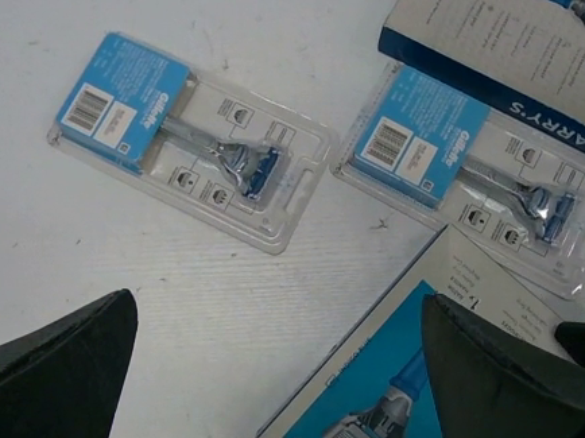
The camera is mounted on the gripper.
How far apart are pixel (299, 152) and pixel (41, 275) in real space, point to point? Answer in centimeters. approx. 20.3cm
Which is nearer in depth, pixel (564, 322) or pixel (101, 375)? pixel (101, 375)
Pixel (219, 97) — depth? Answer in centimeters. approx. 39.7cm
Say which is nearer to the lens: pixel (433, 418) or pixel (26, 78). pixel (433, 418)
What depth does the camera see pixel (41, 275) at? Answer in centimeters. approx. 37.1cm
